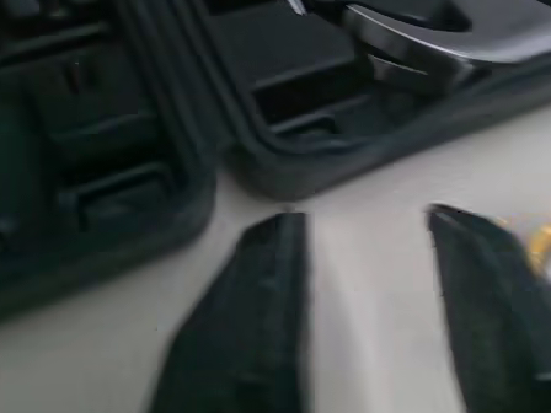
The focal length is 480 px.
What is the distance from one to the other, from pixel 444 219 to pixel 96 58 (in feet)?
0.382

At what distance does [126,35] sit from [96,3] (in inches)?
0.73

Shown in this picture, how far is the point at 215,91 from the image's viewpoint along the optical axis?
0.140m

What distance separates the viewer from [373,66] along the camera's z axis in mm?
158

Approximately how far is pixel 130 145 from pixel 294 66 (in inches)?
2.11

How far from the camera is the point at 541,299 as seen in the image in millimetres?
60

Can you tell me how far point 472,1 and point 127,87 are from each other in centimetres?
12.4

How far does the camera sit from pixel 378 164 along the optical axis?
5.82 inches

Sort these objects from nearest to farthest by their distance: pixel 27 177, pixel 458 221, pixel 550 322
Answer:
1. pixel 550 322
2. pixel 458 221
3. pixel 27 177

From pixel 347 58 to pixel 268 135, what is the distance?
0.138 ft

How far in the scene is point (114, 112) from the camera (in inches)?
5.60

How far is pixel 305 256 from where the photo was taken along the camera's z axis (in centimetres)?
8.1

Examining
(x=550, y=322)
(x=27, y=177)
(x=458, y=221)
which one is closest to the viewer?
(x=550, y=322)

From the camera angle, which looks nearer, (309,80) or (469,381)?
(469,381)

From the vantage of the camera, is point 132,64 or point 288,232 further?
point 132,64

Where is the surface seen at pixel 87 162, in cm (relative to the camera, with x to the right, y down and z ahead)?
(-5.3, -1.2, 14.1)

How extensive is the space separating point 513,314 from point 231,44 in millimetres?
119

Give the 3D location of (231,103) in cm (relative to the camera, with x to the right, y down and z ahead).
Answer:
(-1.2, -2.9, 13.8)

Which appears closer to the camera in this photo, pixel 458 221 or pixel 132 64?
pixel 458 221

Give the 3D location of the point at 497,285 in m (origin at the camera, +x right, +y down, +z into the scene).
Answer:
(0.030, 0.011, 0.063)

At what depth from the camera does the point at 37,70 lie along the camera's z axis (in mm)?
150

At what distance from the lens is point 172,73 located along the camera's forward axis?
0.144m

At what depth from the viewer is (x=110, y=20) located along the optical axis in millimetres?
156
